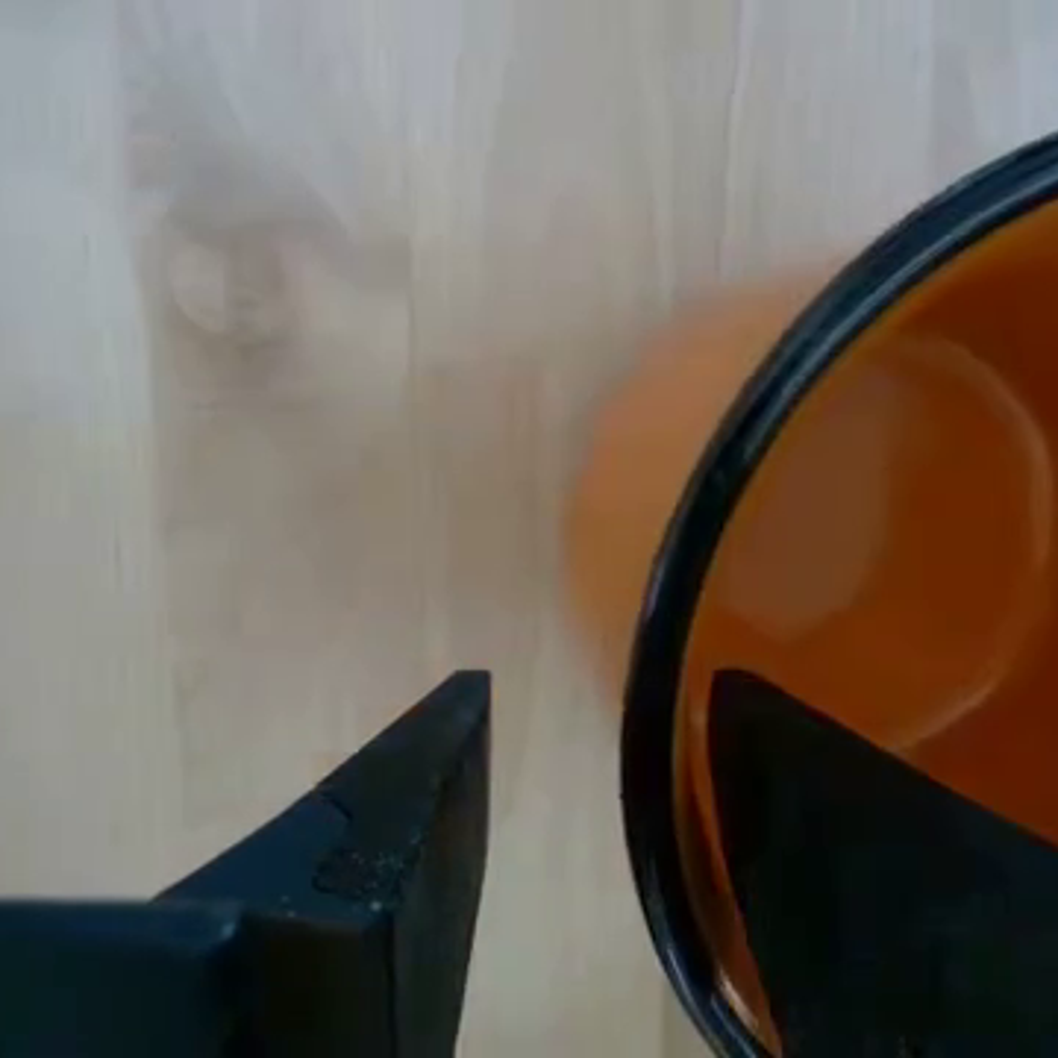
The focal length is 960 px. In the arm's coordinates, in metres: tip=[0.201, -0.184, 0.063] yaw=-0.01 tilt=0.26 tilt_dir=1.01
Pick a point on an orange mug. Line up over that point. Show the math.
Orange mug: pixel (1012, 495)
Spot straight below the gripper: (595, 704)
Offset right in the image: about 0.090 m
Offset up in the image: about 0.019 m
Image right, in the arm's axes = (cos(yaw), sin(yaw)) = (cos(-0.01), sin(-0.01)) = (1.000, -0.010)
Image up, in the arm's axes = (-sin(yaw), cos(yaw)) = (0.010, 1.000)
Move = offset right * image right + offset up * image up = 0.090 * (1.000, -0.010) + 0.019 * (0.010, 1.000) = (0.090, 0.018) m
New position = tip + move = (0.201, -0.184) + (0.090, 0.018) = (0.291, -0.166) m
Length of the move = sqrt(0.090^2 + 0.018^2) = 0.092 m
Lined up before moving (within 0.02 m)? 0.092 >= 0.02, so no
